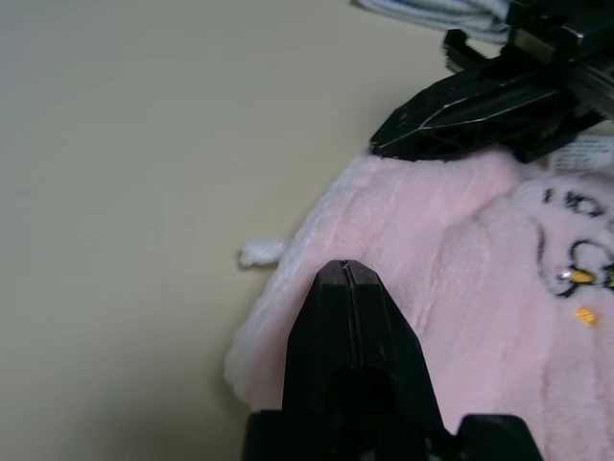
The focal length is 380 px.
> please estimate depth for the pink towel at x=460, y=269
Answer in cm.
12.7 centimetres.
> what depth is the spot at x=257, y=122 at
Answer in cm.
24.0 centimetres.
> the depth at the spot at x=342, y=208 (cm)?
14.0 centimetres.
> Need depth of the spot at x=520, y=385 from the camera. Answer in cm.
11.5 centimetres.
> Estimate depth: the spot at x=285, y=36. Answer in cm.
31.8 centimetres.
> Now determine: the spot at x=425, y=274 or the spot at x=84, y=124, which is farther from the camera?
The spot at x=84, y=124.
